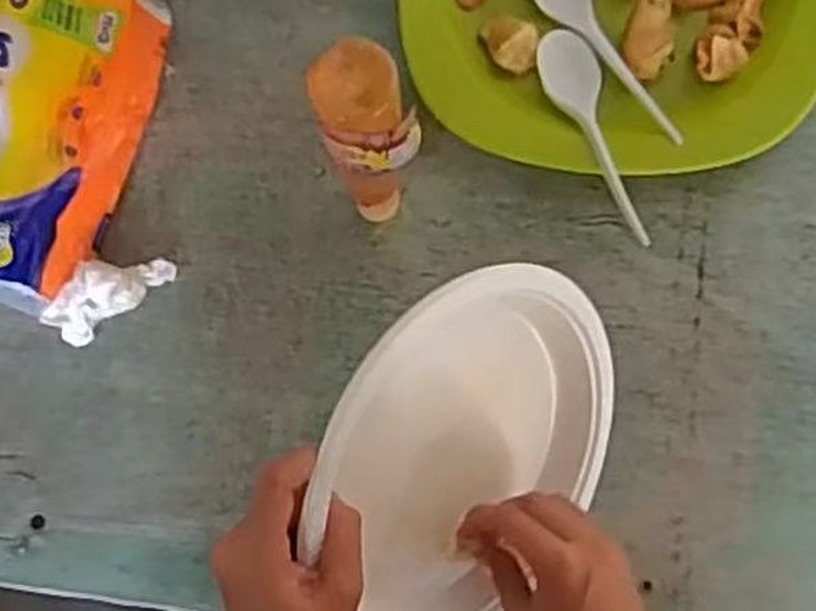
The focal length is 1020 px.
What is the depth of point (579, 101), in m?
0.571
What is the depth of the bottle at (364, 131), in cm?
52.9
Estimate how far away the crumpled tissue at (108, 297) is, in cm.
60.6
